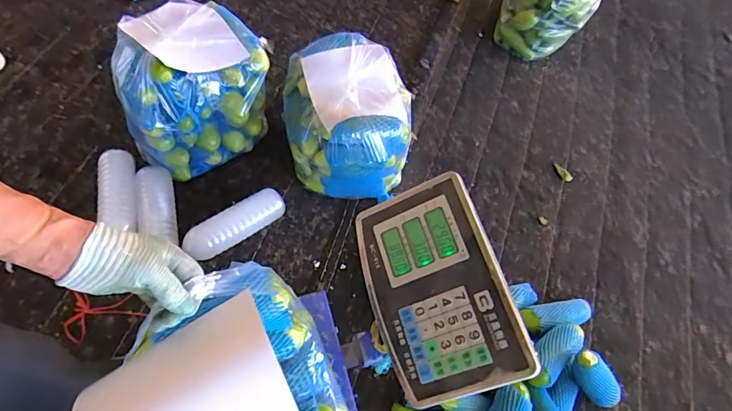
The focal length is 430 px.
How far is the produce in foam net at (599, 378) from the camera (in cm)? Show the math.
Opposite edges: (577, 354), (615, 405)
Actual span ≈ 14.3 cm
Span in pixels = √((615 − 577)² + (405 − 354)²) = 64 px
Depth = focal length × actual span / span in pixels = 430 × 14.3 / 64 = 96.1 cm
